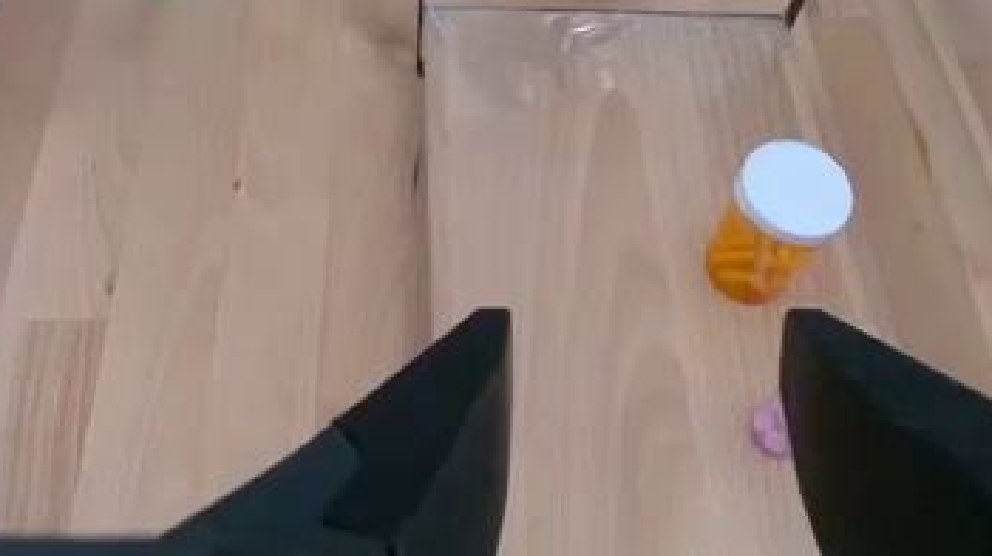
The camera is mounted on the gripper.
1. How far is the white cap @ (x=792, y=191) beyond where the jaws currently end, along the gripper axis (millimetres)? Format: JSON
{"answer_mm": 245}
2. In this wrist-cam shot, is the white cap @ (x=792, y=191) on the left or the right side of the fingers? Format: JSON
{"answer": "right"}
